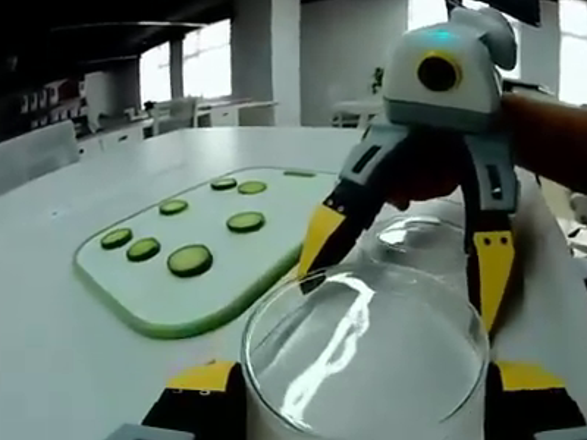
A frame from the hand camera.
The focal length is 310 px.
Q1. 11 cm — is the spot at pixel (172, 335) closer than that to the camera?
A: Yes
B: No
A1. B

Q2. Of the two, the spot at pixel (307, 41) and the spot at pixel (529, 49), which one is farther back?
A: the spot at pixel (307, 41)
B: the spot at pixel (529, 49)
A2. A

Q3. Need the farther of the spot at pixel (172, 261) and the spot at pixel (507, 6) from the camera.
A: the spot at pixel (172, 261)
B: the spot at pixel (507, 6)
A3. B

Q4. Say the depth of the spot at pixel (518, 333).
A: 21.0 cm
B: 11.8 cm
A4. B

Q5. Report the depth value at the spot at pixel (204, 27).
A: 266.4 cm
B: 497.5 cm
A5. B

Q6. Not the pixel distance, the real one: how far is the spot at pixel (529, 49) from the spot at pixel (307, 41)?
A: 199.3 cm
B: 686.1 cm
C: 369.8 cm
A6. C

